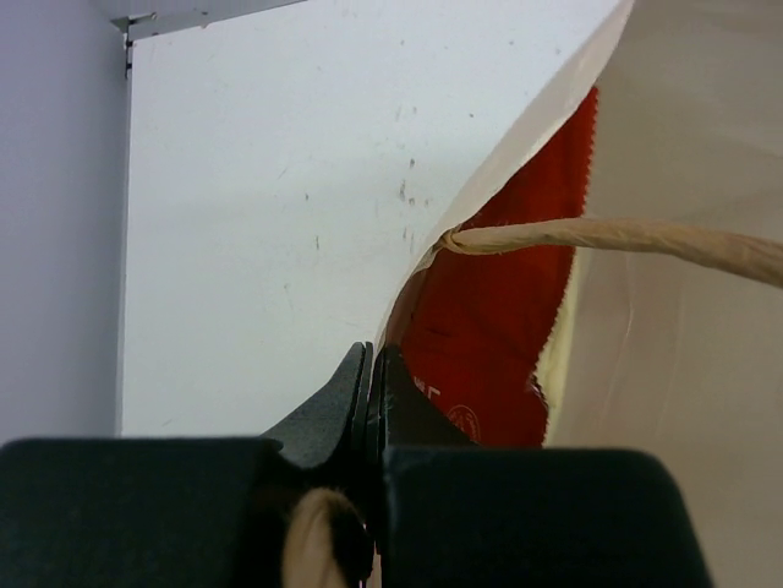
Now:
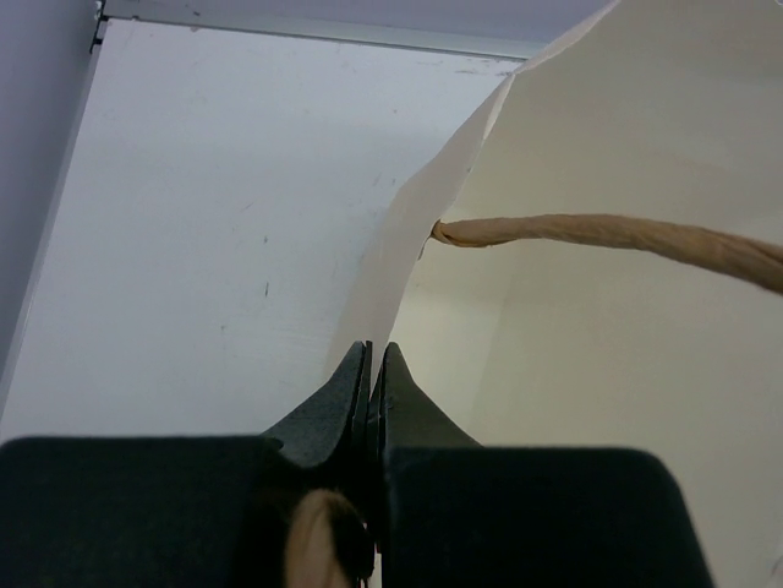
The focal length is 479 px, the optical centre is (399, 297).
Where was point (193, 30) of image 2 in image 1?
[205, 26]
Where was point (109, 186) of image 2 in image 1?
[164, 188]
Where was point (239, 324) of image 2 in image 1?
[299, 281]
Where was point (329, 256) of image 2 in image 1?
[369, 198]
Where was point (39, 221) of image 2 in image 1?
[116, 233]
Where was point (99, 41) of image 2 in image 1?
[130, 65]
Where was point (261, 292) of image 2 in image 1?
[313, 247]
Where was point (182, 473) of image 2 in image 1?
on the gripper
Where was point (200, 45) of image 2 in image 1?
[212, 40]
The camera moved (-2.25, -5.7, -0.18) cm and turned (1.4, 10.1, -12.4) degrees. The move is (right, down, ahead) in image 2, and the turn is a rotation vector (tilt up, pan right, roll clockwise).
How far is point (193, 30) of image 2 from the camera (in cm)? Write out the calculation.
Match in image 1: (205, 26)
Lens distortion: small
Without the rotation = (205, 26) rotated by (-1.4, -10.1, 12.4) degrees = (171, -27)
Parallax in y = -27 − 30 = -57 px
Pixels from centre = -27 − 297 = -324 px
Depth = (focal length × move down − pixels from centre × move ahead) ÷ parallax = (479 × (-5.7) − (-324) × (-0.18)) ÷ (-57) = (-2730.3 − 58.32) ÷ (-57) = -2788.62 ÷ (-57) = 48.9 cm
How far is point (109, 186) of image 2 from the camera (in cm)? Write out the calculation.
Match in image 1: (164, 188)
Lens distortion: small
Without the rotation = (164, 188) rotated by (-1.4, -10.1, 12.4) degrees = (83, 127)
Parallax in y = 127 − 186 = -59 px
Pixels from centre = 127 − 297 = -170 px
Depth = (focal length × move down − pixels from centre × move ahead) ÷ parallax = (479 × (-5.7) − (-170) × (-0.18)) ÷ (-59) = (-2730.3 − 30.6) ÷ (-59) = -2760.9 ÷ (-59) = 46.8 cm
